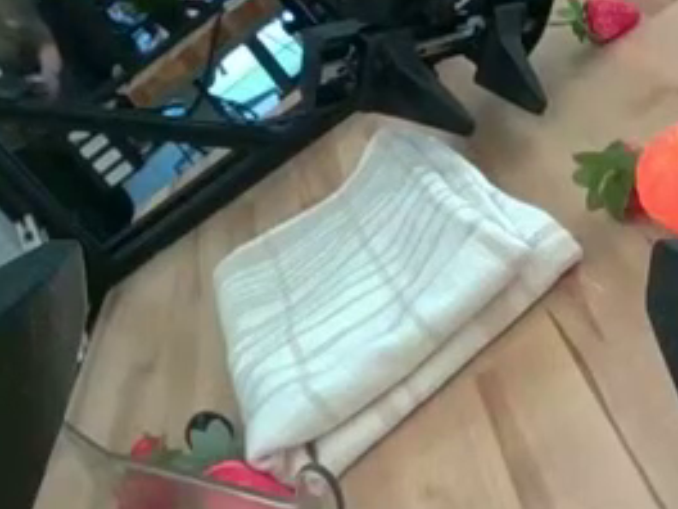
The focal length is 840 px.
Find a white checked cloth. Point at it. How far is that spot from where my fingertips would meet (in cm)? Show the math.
Where the fingertips would meet: at (393, 274), depth: about 10.9 cm
White checked cloth: at (386, 281), depth: about 44.3 cm
Ahead = object depth - fingertip depth = 44.3 - 10.9 = 33.4 cm
Right of the fingertips: about 2.9 cm
Down from the fingertips: about 6.1 cm
Distance = sqrt(ahead^2 + right^2 + down^2) = sqrt(33.4^2 + 2.9^2 + 6.1^2) = 34.1 cm
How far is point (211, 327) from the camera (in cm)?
60.2
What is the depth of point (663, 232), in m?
0.375
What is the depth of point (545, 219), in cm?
40.5
